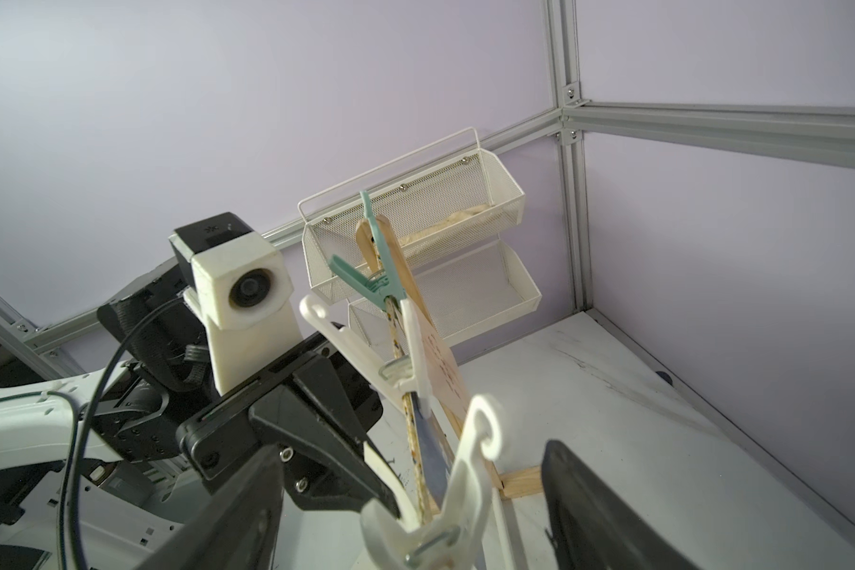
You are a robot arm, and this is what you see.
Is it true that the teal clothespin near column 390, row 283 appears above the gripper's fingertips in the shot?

Yes.

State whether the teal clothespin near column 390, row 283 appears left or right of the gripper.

Left.

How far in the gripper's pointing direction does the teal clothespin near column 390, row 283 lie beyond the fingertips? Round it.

The teal clothespin near column 390, row 283: 0.10 meters.

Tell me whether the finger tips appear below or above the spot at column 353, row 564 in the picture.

The finger tips appear above the spot at column 353, row 564 in the picture.

